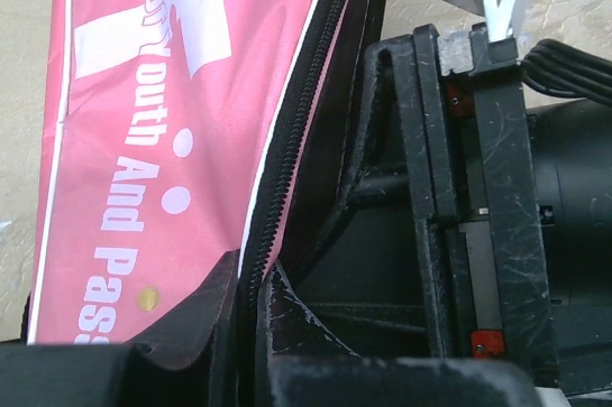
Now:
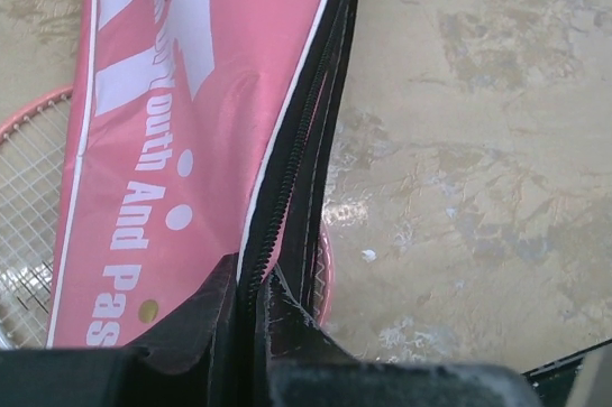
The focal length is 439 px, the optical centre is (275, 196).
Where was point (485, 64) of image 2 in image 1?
out of view
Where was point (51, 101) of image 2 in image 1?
out of view
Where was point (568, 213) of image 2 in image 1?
out of view
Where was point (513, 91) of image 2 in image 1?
out of view
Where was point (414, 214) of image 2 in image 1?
hidden
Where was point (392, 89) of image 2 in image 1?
out of view
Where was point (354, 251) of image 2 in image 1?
hidden
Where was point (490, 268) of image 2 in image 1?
hidden
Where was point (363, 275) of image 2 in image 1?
hidden
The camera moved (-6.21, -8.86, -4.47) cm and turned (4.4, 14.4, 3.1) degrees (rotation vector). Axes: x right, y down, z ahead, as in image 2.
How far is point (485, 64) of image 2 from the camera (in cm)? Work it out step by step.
Same point in image 1: out of view, so can't triangulate
Depth ≈ 38.2 cm
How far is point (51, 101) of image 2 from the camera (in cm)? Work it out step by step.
Same point in image 1: out of view, so can't triangulate
Depth ≈ 29.2 cm
